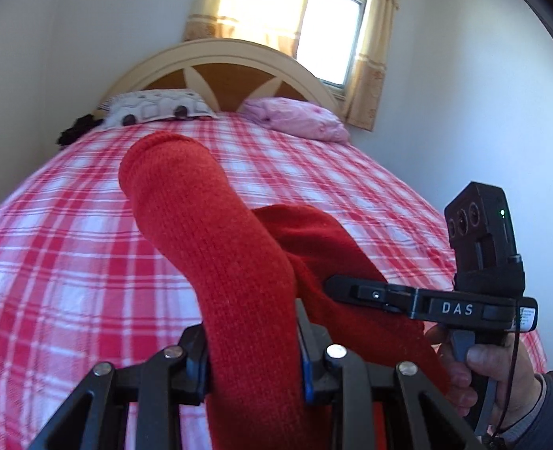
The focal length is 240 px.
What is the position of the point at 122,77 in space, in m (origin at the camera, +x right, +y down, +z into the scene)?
(-1.000, -1.035, 1.163)

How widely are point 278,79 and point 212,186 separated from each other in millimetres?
1691

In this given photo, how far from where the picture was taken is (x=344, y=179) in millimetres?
808

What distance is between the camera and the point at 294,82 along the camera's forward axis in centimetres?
152.2

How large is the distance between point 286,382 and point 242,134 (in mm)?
1085

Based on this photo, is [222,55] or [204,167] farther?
[222,55]

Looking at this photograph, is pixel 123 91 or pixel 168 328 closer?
pixel 168 328

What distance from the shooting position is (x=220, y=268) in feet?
0.33

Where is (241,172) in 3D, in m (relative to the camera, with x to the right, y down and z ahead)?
(-0.096, -0.145, 0.651)

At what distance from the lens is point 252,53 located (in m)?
1.34

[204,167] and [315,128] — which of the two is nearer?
[204,167]

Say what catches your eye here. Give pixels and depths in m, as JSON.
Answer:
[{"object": "bed", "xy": [65, 271], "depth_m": 0.242}, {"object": "red knit garment", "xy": [223, 276], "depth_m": 0.098}, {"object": "headboard", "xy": [219, 78], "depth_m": 1.386}]

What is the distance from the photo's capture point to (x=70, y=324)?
7.44 inches

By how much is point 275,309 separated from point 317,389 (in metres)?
0.04

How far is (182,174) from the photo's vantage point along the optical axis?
13.7cm

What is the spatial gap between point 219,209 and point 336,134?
1.43 meters

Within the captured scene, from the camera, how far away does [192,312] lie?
0.26 metres

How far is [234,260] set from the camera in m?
0.10
